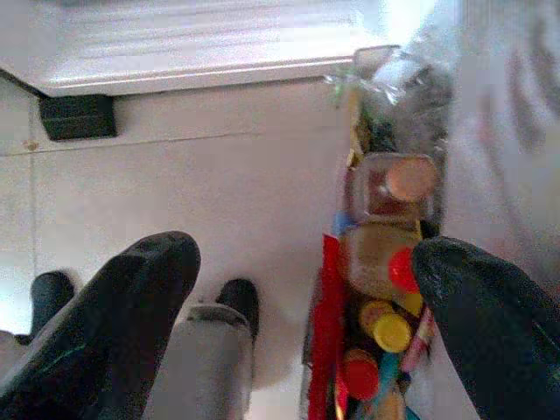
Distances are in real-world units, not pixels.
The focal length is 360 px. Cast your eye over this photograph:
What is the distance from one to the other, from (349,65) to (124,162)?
42.0cm

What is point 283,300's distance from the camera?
61.3 cm

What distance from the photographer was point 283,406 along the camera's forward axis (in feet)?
2.013

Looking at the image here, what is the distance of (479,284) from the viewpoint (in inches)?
2.86

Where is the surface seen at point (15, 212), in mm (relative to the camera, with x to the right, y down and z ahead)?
(-472, 16, 627)

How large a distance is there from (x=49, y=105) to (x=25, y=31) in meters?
0.117

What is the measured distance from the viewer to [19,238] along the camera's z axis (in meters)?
0.625

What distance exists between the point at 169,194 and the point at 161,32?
0.847ft

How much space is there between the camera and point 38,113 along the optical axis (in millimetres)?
631

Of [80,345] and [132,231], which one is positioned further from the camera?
[132,231]

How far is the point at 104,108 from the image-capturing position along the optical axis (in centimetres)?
57.8

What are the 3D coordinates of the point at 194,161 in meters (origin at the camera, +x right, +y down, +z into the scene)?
(-0.150, -0.074, 0.621)

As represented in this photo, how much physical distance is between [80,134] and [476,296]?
2.181 ft

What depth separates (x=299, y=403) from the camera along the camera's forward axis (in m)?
0.607

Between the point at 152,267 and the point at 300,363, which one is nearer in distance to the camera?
the point at 152,267

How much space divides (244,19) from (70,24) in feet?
0.869

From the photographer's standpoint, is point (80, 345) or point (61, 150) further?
point (61, 150)

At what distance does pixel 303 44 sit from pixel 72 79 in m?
0.357

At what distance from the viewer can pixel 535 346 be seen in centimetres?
6.1

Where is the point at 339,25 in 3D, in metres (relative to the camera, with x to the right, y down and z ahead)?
(0.087, -0.262, 0.520)

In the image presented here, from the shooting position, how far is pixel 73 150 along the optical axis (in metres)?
0.625
